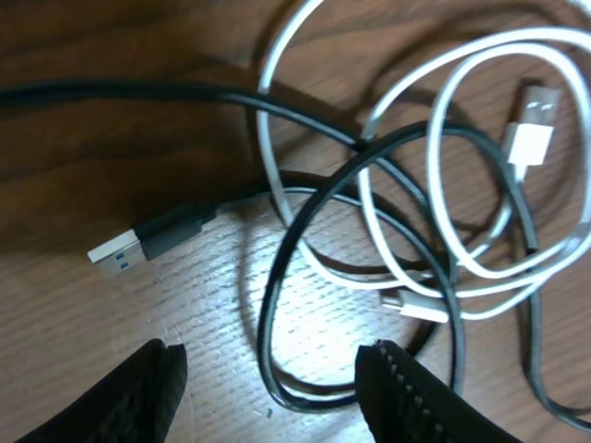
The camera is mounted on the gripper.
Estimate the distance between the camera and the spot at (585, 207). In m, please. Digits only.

0.160

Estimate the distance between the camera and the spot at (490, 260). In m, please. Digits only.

0.159

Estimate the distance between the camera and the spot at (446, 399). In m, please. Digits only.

0.068

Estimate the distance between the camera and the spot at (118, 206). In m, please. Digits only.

0.111

